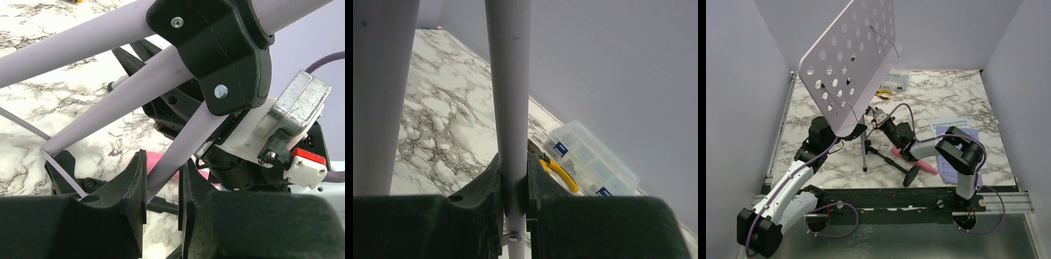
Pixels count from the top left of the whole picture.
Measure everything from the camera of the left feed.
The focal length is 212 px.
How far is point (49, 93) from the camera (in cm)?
30.5
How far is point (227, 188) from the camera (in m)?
0.252
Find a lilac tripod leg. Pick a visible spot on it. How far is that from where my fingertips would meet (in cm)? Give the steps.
Where the fingertips would meet: at (164, 158), depth ≈ 14.9 cm
Lilac tripod leg: at (178, 156), depth ≈ 12.6 cm
Forward = object depth − fingertip depth = 12.6 − 14.9 = -2.3 cm
Right of the fingertips ≈ 0.9 cm
Down from the fingertips ≈ -0.4 cm
Straight-line distance = √(forward² + right² + down²) = √((-2.3)² + 0.9² + (-0.4)²) = 2.5 cm
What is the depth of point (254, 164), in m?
0.229
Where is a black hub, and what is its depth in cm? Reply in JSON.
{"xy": [216, 48], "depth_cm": 9.6}
